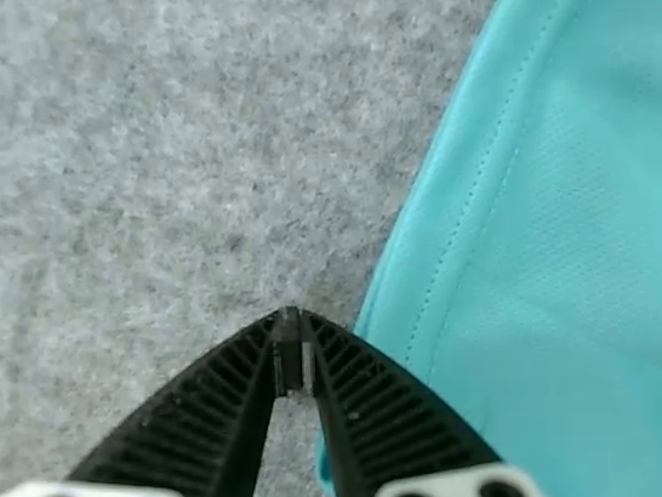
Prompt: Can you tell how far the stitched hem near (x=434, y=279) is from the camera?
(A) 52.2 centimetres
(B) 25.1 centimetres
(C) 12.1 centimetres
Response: C

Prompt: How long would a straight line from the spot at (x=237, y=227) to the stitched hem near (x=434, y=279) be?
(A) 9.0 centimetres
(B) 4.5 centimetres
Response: B

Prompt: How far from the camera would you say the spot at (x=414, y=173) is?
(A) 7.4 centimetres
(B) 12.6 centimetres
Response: B

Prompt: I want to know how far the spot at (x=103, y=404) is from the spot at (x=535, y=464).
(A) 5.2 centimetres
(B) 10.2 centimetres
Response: B

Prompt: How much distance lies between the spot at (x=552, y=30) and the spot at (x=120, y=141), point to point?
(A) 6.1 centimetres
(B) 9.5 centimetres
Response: B

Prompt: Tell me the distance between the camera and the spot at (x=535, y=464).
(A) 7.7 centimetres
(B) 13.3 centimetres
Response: B

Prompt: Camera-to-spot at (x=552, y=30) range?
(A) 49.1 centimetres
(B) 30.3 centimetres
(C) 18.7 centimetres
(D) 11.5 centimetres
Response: D

